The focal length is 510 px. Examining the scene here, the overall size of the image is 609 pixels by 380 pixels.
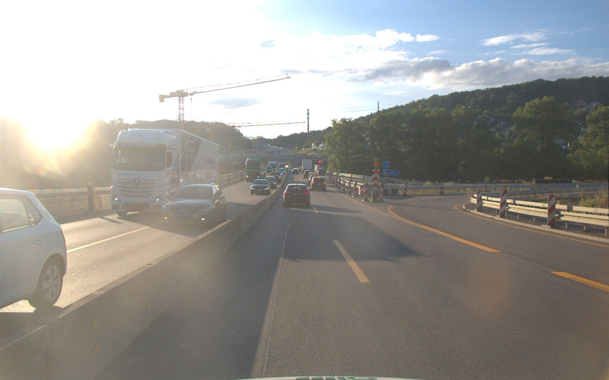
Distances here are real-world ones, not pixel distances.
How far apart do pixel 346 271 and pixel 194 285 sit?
286cm

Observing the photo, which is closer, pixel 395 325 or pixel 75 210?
pixel 395 325

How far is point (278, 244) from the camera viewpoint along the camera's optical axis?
13.4 metres

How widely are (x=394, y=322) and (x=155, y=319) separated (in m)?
2.66

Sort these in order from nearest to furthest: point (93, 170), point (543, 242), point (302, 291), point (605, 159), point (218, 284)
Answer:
point (302, 291) < point (218, 284) < point (543, 242) < point (605, 159) < point (93, 170)

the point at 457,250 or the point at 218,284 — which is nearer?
the point at 218,284

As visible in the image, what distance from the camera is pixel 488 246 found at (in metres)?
13.5

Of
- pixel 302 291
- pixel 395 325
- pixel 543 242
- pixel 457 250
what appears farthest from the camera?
pixel 543 242

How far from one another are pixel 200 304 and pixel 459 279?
177 inches

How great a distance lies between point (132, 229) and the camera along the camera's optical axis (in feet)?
55.6

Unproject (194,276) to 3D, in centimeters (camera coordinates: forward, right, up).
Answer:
(787, -176, -131)

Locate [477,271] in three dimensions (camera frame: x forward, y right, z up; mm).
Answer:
(9623, 3152, -1516)

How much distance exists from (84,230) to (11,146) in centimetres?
3528

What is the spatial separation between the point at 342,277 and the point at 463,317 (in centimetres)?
284

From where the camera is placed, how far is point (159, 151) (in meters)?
23.6

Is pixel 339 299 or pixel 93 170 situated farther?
pixel 93 170

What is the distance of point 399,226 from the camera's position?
19.9 meters

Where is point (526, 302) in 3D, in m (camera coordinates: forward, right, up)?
(6.99, 2.96, -1.51)

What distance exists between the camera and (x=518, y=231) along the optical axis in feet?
59.3

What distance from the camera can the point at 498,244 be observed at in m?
14.1

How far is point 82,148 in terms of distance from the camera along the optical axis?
5269cm

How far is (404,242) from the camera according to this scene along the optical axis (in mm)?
14233

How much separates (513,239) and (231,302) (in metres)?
11.3
